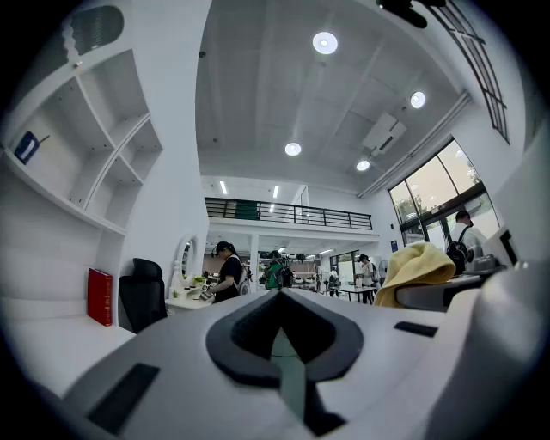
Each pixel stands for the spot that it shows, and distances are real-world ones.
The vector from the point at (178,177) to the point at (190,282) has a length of 1407 millimeters.
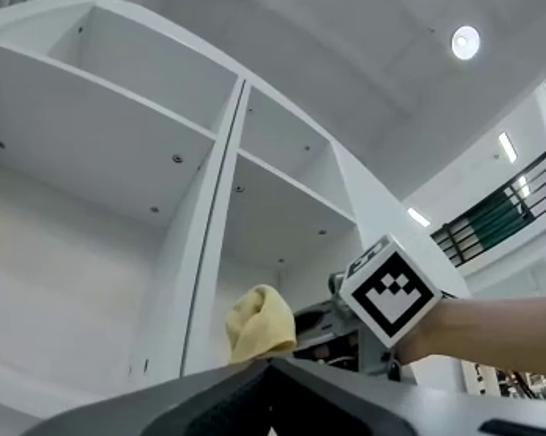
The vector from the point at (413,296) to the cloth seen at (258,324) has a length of 136 millimeters.
